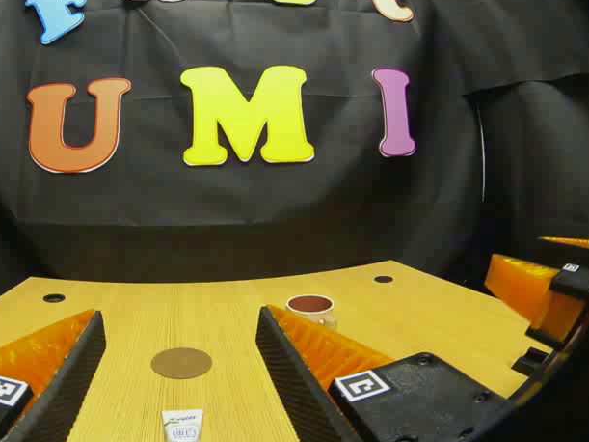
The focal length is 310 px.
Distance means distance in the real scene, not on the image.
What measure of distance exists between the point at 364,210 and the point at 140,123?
0.658 metres

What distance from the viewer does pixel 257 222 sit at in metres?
0.768

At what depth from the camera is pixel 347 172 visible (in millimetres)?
828

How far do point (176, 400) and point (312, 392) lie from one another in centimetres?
32.5

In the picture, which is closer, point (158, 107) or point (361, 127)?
point (158, 107)

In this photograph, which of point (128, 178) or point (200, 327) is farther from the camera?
point (128, 178)

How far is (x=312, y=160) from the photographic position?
80.6 centimetres

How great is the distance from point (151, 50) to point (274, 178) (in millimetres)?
512

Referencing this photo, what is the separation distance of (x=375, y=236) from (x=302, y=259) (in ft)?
0.774

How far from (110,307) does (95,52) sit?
750mm

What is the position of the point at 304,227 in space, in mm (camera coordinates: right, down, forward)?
(26, 19, 815)

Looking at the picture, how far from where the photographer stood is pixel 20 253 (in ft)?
1.843

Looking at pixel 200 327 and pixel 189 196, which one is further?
pixel 189 196

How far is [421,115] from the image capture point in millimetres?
889

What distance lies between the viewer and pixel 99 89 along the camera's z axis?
1.949 ft

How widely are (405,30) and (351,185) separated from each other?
673mm

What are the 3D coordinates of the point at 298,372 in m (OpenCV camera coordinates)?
(0.007, 0.062, 0.101)

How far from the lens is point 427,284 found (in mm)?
749

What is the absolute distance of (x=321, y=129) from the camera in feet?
2.664

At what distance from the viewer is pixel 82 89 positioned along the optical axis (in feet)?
1.896

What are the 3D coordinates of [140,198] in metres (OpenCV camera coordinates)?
(-0.361, -0.057, 0.659)

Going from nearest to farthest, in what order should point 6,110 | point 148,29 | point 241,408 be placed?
point 241,408, point 6,110, point 148,29

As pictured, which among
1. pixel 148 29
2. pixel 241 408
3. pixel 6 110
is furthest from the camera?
pixel 148 29
